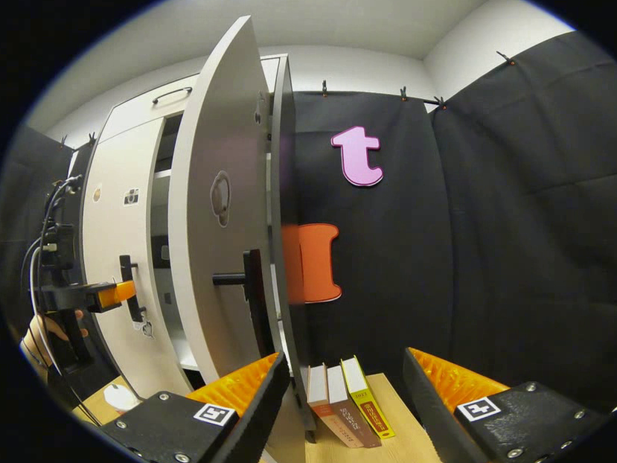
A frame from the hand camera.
How far from the camera would you say the surface at (341,395) is?
A) 163 millimetres
B) 26 millimetres
C) 88 millimetres
D) 48 millimetres
A
How far from the camera would you say the surface at (344,336) is?
A) 386 millimetres
B) 686 millimetres
A
How far from the camera would you say the surface at (474,155) is?
A) 336 millimetres
B) 615 millimetres
A
How far from the camera would you say the surface at (357,228) is?
A) 402 millimetres
B) 715 millimetres
C) 226 millimetres
A
